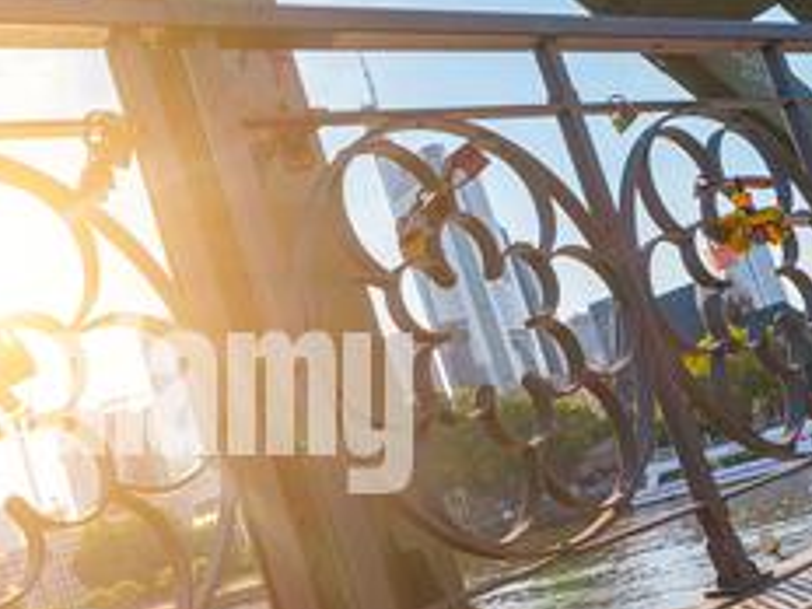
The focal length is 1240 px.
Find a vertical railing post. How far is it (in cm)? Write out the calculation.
Position in the image: (649, 330)
Opposite edges: (544, 43), (740, 589)
Size in pixels = √((740 - 544)² + (589 - 43)²) = 580 px
True size ≈ 107.0 cm
Depth = focal length · true size / size in pixels = 1240 · 107.0 / 580 = 228.8 cm
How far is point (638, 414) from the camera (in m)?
2.230
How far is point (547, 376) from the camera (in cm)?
223.0
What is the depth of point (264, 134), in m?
2.147
